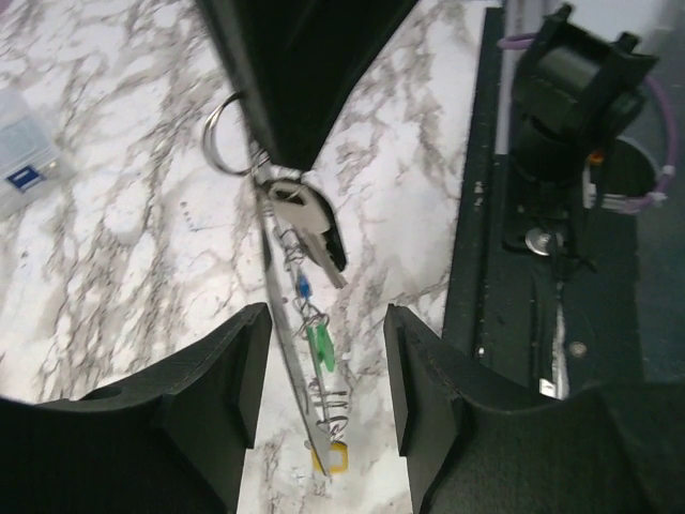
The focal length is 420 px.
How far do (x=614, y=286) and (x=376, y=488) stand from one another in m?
0.26

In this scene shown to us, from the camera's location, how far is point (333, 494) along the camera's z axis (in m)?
0.30

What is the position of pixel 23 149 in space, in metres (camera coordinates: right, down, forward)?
(-0.329, -0.115, 0.423)

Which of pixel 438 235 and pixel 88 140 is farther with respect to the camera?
pixel 88 140

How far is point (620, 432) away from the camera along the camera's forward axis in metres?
0.03

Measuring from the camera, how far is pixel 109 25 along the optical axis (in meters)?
0.59

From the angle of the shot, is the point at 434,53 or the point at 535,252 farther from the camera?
the point at 434,53

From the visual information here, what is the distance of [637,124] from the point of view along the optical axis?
1.408 ft

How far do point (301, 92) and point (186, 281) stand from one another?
1.053ft

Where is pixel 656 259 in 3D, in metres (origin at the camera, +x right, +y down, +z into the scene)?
(0.268, -0.002, 0.359)

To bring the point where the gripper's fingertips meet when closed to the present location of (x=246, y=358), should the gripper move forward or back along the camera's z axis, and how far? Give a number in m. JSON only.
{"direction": "back", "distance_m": 0.035}

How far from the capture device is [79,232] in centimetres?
42.7

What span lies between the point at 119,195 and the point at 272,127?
404 mm

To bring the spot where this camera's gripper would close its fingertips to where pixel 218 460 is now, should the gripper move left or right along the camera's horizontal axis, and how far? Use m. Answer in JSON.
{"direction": "left", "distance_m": 0.021}

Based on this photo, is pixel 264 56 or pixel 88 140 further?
pixel 88 140

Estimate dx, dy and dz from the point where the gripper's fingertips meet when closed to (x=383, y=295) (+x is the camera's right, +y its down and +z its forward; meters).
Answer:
(0.040, 0.010, 0.219)

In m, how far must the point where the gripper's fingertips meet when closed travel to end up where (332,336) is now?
0.21

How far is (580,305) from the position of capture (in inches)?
13.62

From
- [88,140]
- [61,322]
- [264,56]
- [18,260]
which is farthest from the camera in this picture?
[88,140]

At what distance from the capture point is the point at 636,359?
32.3 cm

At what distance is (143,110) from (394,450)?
468 mm

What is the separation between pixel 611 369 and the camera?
321mm

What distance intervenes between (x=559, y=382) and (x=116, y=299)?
0.39m

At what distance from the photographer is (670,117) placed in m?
0.43

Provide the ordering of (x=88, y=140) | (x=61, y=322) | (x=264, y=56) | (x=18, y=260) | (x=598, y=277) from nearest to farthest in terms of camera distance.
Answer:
(x=264, y=56)
(x=598, y=277)
(x=61, y=322)
(x=18, y=260)
(x=88, y=140)

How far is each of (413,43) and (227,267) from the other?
0.36m

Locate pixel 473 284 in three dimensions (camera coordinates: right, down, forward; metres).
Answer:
(0.112, 0.019, 0.369)
